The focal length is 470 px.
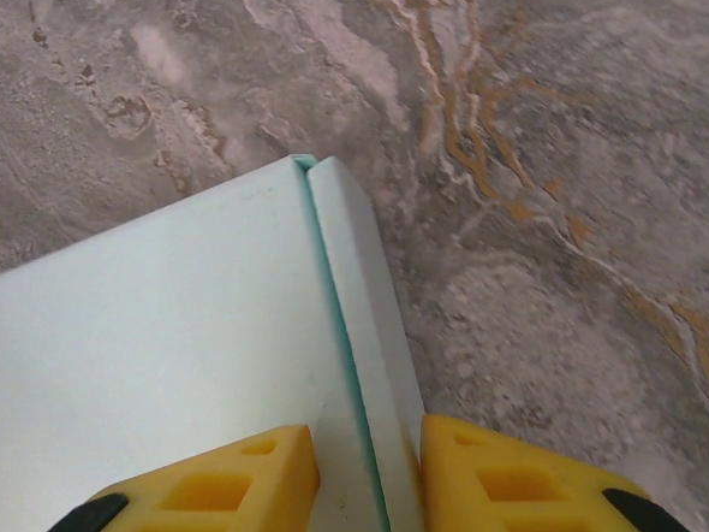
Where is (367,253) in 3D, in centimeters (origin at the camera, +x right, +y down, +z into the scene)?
(0.3, -0.3, 10.7)

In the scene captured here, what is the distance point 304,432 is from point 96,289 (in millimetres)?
66

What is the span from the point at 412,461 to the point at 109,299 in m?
0.080

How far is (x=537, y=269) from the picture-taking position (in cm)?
12.1

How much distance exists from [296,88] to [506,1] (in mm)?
67

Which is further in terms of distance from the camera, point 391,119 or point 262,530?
point 391,119

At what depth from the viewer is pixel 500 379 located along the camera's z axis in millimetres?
122

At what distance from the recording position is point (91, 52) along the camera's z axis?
18.3 centimetres

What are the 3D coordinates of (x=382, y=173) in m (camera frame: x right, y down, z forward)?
(0.008, -0.027, 0.138)

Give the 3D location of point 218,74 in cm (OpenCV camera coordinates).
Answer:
(-4.7, -6.6, 16.2)

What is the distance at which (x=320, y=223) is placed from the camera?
98 mm

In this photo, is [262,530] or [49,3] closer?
[262,530]

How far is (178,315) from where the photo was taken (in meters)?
0.108

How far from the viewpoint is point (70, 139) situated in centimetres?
18.3

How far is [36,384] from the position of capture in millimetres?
121

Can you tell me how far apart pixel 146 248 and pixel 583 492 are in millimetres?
101

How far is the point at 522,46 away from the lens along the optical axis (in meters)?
0.128

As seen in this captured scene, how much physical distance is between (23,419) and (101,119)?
11.1 cm

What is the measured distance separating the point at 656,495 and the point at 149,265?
13.0cm

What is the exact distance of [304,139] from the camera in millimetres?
148

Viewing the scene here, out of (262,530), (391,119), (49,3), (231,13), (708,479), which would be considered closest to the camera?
(262,530)

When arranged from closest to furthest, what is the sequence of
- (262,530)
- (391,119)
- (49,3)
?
(262,530), (391,119), (49,3)

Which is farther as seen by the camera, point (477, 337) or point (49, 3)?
point (49, 3)
